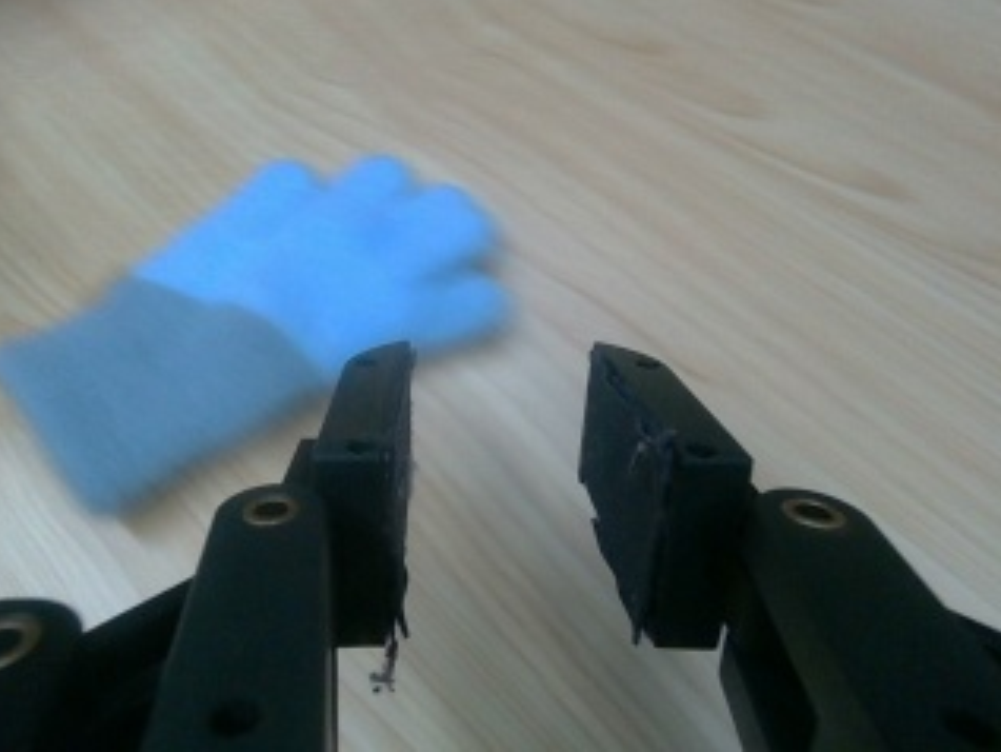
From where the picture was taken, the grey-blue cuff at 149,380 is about 17 cm away.
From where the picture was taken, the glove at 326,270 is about 19 cm away.
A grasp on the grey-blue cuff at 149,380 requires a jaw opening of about 6 cm.
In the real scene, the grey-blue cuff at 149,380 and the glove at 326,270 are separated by 5 cm, point to point.
